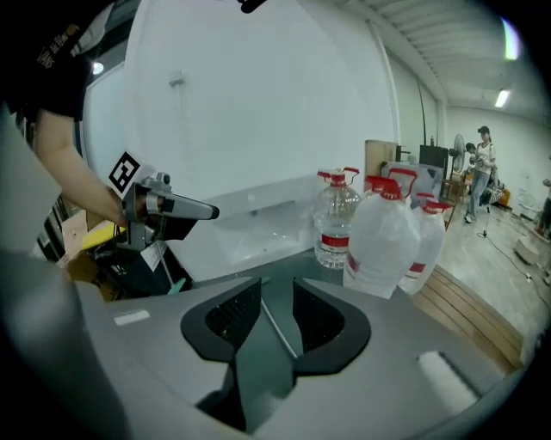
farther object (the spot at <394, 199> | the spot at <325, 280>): spot at <325, 280>
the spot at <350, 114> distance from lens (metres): 0.777
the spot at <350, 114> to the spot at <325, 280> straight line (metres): 1.200
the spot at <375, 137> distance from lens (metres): 0.914
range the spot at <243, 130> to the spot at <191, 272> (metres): 0.915
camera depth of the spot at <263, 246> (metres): 0.795
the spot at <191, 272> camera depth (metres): 0.694
